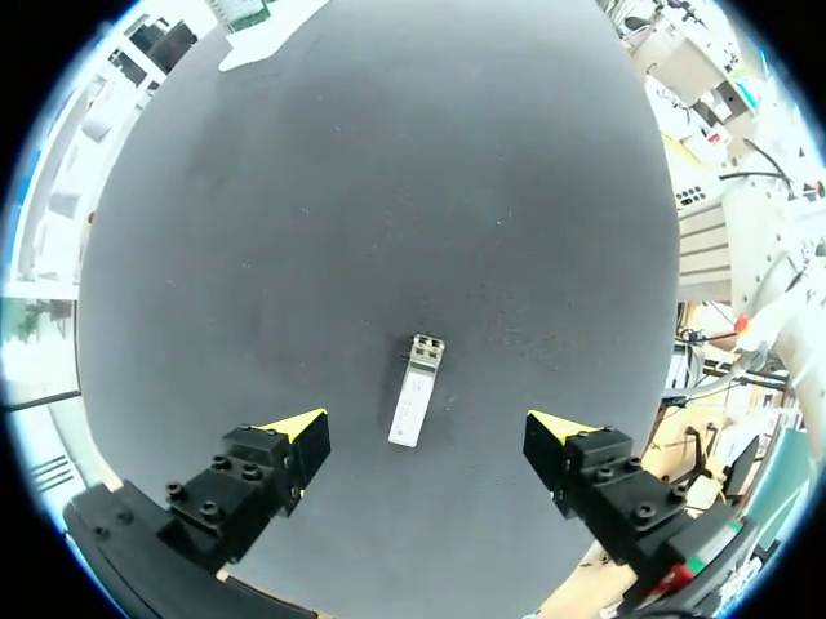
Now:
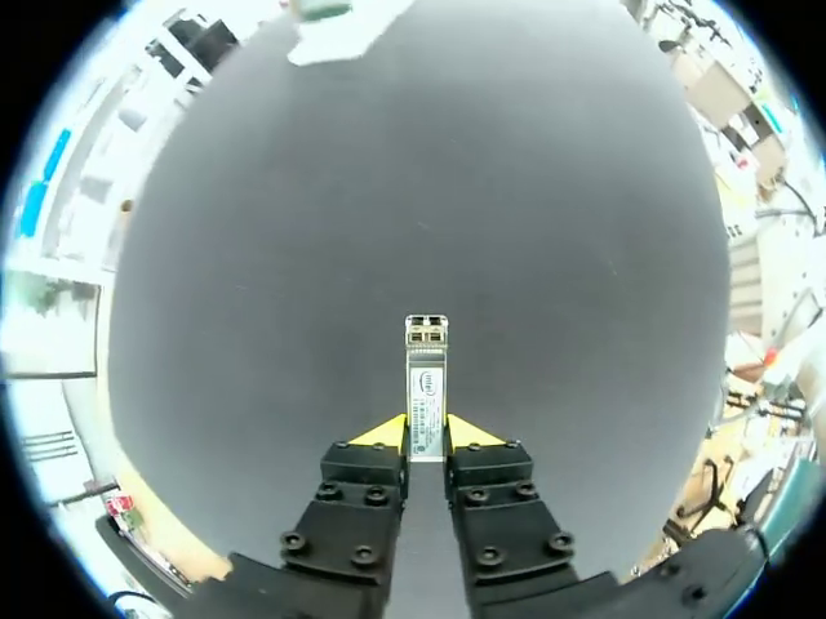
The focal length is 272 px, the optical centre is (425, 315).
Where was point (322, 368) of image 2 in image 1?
[220, 344]
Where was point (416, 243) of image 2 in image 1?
[286, 220]
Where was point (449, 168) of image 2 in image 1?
[322, 145]
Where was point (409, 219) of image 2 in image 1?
[283, 200]
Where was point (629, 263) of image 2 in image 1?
[522, 213]
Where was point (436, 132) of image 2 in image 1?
[317, 113]
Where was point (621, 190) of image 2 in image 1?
[517, 138]
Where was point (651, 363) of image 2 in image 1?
[562, 325]
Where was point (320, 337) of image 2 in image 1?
[218, 316]
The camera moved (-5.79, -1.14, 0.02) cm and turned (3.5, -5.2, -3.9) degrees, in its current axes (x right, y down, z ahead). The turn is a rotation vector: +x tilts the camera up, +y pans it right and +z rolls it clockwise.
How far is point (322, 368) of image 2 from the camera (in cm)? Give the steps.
In image 1: (220, 344)
Lens distortion: too large to triangulate
Depth by eye ≈ 14.3 cm
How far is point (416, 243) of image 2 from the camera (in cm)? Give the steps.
In image 1: (286, 220)
Lens distortion: too large to triangulate
Depth by eye ≈ 14.3 cm
